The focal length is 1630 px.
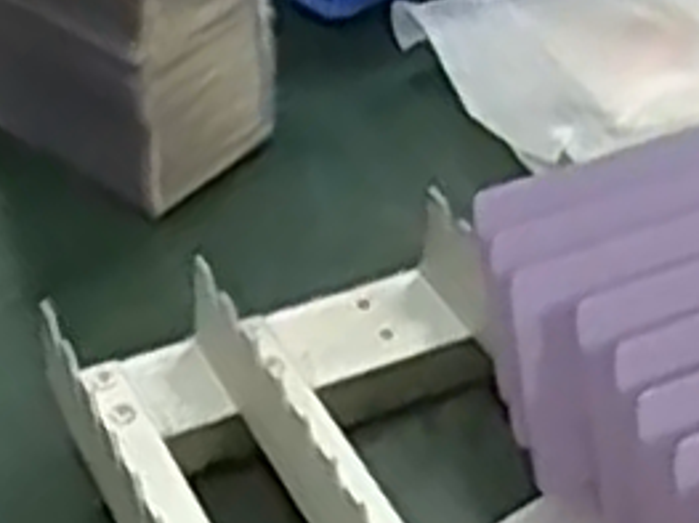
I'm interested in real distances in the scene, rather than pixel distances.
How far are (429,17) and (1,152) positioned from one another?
14.6 centimetres

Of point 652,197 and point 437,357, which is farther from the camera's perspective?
point 437,357

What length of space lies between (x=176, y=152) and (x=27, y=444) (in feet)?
0.383

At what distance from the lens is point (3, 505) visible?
0.410 metres

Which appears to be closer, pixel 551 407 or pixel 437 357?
pixel 551 407

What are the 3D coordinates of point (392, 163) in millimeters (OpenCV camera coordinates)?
(14, -32, 533)

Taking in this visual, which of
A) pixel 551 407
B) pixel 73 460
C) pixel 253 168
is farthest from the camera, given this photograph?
pixel 253 168

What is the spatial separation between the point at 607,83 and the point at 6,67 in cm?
18.9

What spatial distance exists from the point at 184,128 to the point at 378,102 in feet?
0.283

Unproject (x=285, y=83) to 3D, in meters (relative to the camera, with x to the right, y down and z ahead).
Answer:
(-0.022, -0.062, 0.563)

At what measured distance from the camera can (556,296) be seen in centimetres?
36.5

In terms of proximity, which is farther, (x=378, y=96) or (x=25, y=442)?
(x=378, y=96)

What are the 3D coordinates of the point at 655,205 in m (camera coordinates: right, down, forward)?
(0.069, -0.013, 0.384)

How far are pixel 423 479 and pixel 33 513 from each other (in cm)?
10.1

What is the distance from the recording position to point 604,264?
14.52 inches

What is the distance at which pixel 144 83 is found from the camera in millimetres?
470

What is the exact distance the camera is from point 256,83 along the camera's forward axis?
20.12 inches

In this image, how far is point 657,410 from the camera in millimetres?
339

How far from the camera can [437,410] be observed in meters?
0.450

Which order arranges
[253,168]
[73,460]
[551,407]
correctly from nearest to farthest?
1. [551,407]
2. [73,460]
3. [253,168]

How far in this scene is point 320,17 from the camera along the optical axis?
584mm

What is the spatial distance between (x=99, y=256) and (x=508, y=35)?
15.0 cm

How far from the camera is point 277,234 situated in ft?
1.621
